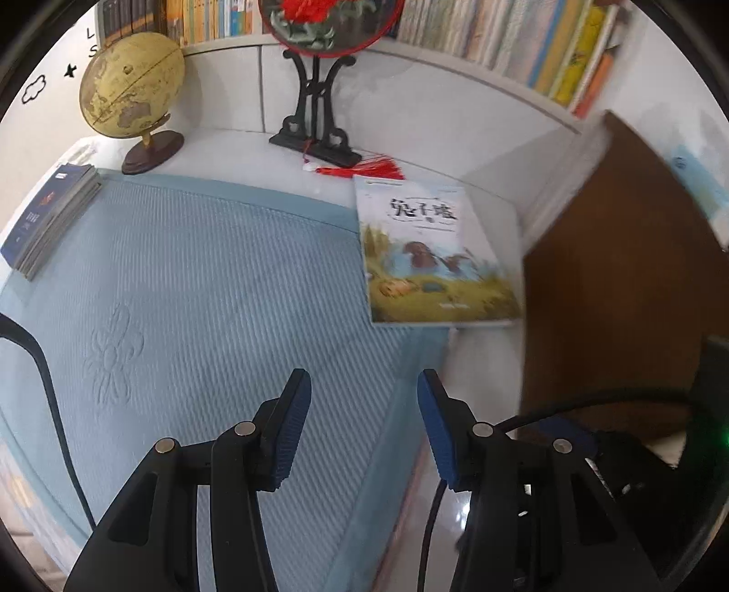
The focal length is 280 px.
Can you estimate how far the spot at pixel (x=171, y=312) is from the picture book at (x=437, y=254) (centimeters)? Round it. Roughly 27 centimeters.
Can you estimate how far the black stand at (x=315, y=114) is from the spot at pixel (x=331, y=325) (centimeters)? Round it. Roughly 31 centimeters.
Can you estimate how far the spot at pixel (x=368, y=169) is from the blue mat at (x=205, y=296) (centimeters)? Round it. Roughly 27 centimeters.
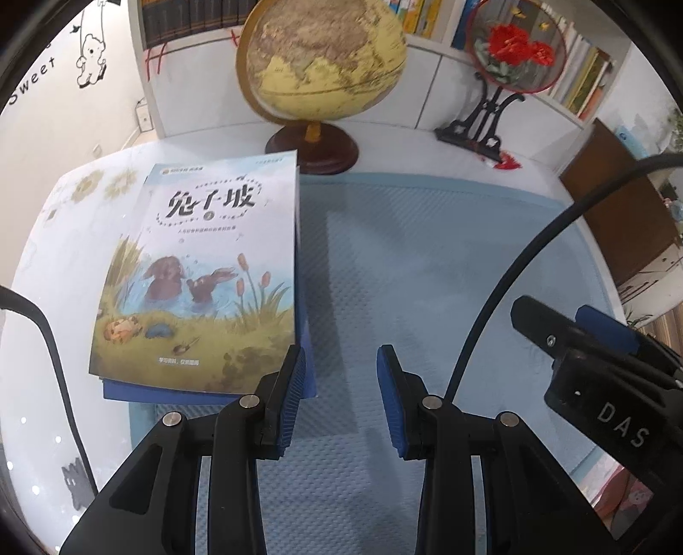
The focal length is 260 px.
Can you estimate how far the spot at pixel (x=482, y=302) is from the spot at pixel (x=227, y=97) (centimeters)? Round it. Roughly 47 centimeters.
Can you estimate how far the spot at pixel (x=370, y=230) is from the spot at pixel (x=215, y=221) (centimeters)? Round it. Roughly 16 centimeters.
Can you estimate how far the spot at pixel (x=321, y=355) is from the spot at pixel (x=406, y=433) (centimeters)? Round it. Roughly 15 centimeters.
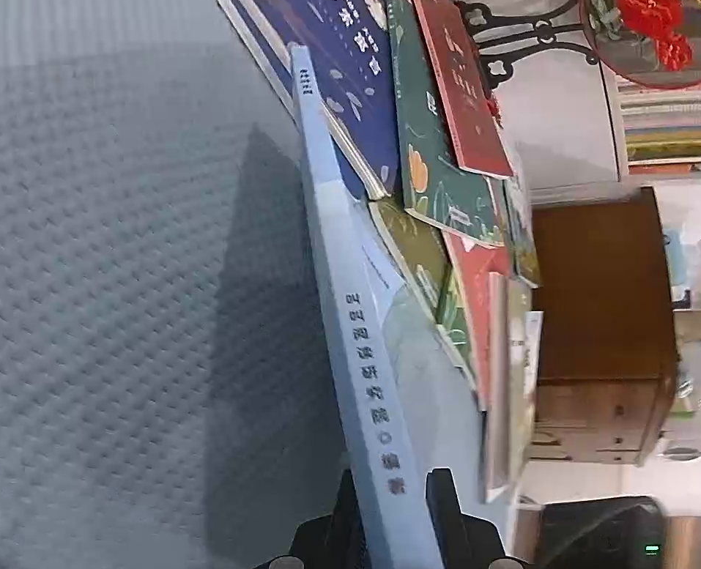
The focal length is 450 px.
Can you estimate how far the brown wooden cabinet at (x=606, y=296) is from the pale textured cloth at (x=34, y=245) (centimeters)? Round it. Roughly 74 centimeters.
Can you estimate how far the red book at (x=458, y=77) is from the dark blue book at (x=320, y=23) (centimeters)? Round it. Roughly 20 centimeters.
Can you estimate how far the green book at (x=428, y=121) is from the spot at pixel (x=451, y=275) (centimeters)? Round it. Roughly 12 centimeters.
